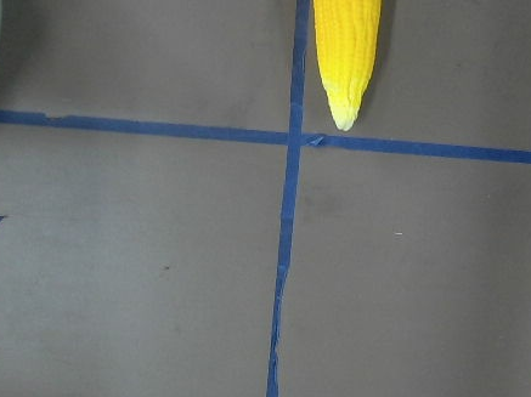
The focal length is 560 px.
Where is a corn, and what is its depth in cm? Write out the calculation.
Pixel: (346, 17)
Edges: (315, 29), (379, 32)
Size in the image = sqrt((379 - 315)**2 + (32 - 29)**2) = 64 px
Real size ~ 4.4 cm
Distance = focal length * real size / size in the image = 560 * 4.4 / 64 = 38.5 cm
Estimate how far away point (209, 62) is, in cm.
42.4
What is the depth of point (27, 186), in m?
0.433
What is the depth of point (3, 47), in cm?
41.5
